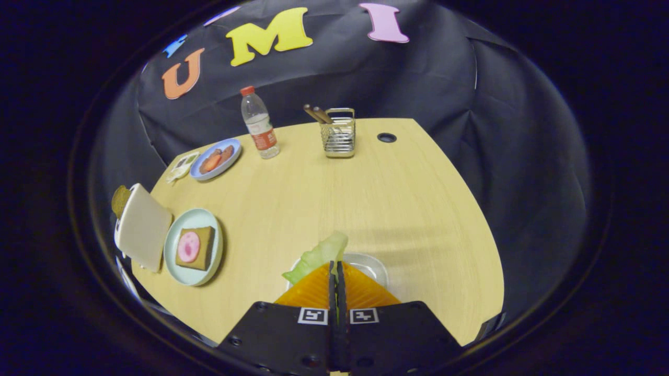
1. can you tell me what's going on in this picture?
a gripper is reaching over a table with a toaster-like appliance, plates of food, a bottle and a wire basket, with a piece of lettuce-like green stuff by its fingers.
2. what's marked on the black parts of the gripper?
there are small black and white square tags on them.
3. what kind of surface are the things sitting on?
they're on a light wood-coloured table.
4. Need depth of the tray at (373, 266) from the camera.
About 208 mm
